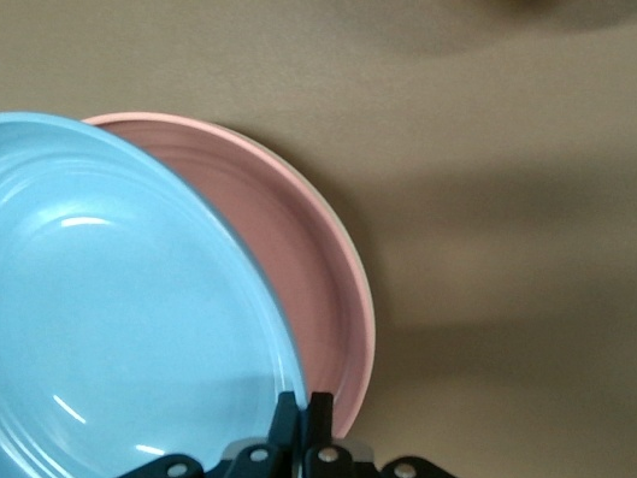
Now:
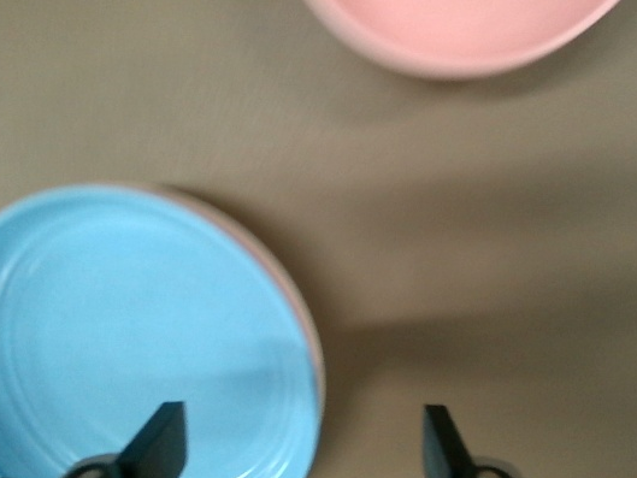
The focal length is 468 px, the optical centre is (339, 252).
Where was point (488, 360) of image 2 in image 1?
[550, 316]
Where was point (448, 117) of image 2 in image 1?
[525, 40]
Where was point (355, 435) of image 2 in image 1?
[398, 394]
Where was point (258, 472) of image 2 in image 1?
hidden
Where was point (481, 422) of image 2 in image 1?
[537, 383]
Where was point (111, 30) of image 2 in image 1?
out of view
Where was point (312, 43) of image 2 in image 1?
out of view
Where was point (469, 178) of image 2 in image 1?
[543, 111]
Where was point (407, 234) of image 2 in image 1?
[470, 173]
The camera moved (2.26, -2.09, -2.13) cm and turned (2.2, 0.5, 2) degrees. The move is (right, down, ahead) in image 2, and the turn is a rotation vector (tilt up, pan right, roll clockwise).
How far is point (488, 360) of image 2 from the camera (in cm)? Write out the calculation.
Match in image 1: (550, 316)
Lens distortion: small
Corrected for the turn = (550, 316) rotated by (-2.2, -0.5, -2) degrees = (549, 327)
Shift in x = 549 − 488 = 61 px
Pixels from centre = 549 − 339 = 210 px
Depth = (focal length × move right − pixels from centre × move ahead) / shift = (468 × 2.26 − 210 × (-2.13)) / 61 = (1057.68 − (-447.3)) / 61 = 1504.98 / 61 = 24.7 cm
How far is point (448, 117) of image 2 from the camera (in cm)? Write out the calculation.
Match in image 1: (525, 40)
Lens distortion: small
Corrected for the turn = (525, 40) rotated by (-2.2, -0.5, -2) degrees = (510, 56)
Shift in x = 510 − 448 = 62 px
Pixels from centre = 510 − 339 = 171 px
Depth = (focal length × move right − pixels from centre × move ahead) / shift = (468 × 2.26 − 171 × (-2.13)) / 62 = (1057.68 − (-364.23)) / 62 = 1421.91 / 62 = 22.9 cm
